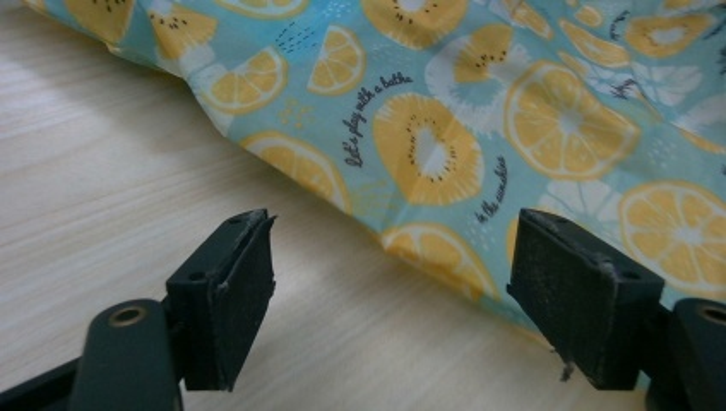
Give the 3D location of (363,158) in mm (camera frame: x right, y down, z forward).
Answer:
(0, -17, 135)

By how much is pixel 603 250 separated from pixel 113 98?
18.5 centimetres

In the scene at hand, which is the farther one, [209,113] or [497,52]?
[497,52]

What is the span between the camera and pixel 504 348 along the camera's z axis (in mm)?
134

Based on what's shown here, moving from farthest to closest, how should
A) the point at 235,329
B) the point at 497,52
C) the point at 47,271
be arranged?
the point at 497,52 > the point at 47,271 > the point at 235,329

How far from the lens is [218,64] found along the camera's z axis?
0.135 metres

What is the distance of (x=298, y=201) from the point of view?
0.150 meters

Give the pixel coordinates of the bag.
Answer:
(480, 112)

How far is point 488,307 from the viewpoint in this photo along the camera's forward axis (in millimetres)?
132

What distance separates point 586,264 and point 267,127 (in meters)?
0.105

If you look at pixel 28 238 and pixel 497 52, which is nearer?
pixel 28 238

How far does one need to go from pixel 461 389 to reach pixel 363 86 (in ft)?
0.378

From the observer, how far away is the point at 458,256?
0.423 feet

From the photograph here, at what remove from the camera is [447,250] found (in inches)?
5.06

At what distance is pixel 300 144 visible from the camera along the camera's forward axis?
0.131 m

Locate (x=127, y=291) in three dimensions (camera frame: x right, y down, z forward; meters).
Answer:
(-0.074, 0.027, 0.116)

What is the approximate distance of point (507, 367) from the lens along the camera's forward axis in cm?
13.0

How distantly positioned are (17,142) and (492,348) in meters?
0.189
